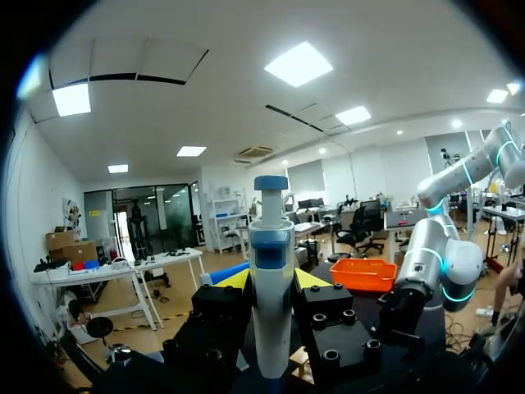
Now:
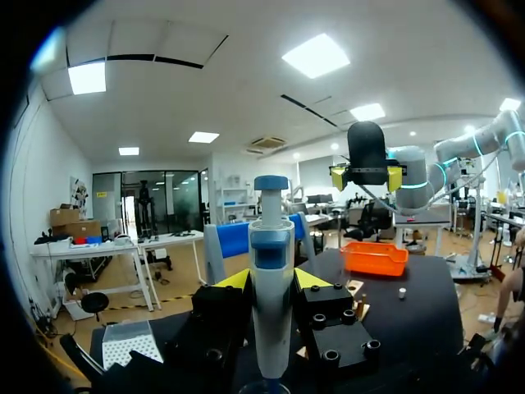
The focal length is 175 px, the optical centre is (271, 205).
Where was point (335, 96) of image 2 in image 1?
[319, 102]
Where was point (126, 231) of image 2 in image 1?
[122, 250]
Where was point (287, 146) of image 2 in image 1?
[275, 154]
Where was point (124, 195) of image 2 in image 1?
[116, 211]
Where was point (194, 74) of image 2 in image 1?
[177, 90]
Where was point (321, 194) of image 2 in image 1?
[312, 198]
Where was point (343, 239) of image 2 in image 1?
[336, 244]
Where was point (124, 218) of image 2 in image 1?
[118, 235]
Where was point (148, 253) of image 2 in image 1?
[145, 272]
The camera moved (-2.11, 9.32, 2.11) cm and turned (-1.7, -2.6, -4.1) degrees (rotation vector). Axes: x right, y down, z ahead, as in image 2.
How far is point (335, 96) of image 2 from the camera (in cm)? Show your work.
Same point in image 1: (319, 102)
Lens distortion: too large to triangulate
Estimated depth ≈ 222.7 cm
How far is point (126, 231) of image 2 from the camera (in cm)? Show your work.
Same point in image 1: (122, 250)
Lens distortion: too large to triangulate
Estimated depth ≈ 401.5 cm
